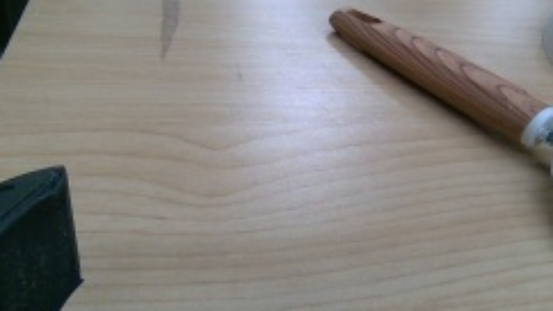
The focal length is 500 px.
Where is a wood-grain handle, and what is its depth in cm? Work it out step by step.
Position in the image: (467, 85)
Edge pixels: (432, 92), (452, 54)
Apparent span = √((452 - 432)² + (92 - 54)²) = 43 px
True span ≈ 1.9 cm
Distance from the camera = focal length × true span / apparent span = 500 × 1.9 / 43 = 22.1 cm
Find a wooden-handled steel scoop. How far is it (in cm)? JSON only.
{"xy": [497, 101], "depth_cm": 19.9}
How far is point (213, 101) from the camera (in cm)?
21.0
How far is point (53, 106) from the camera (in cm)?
19.9
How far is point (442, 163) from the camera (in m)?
0.194
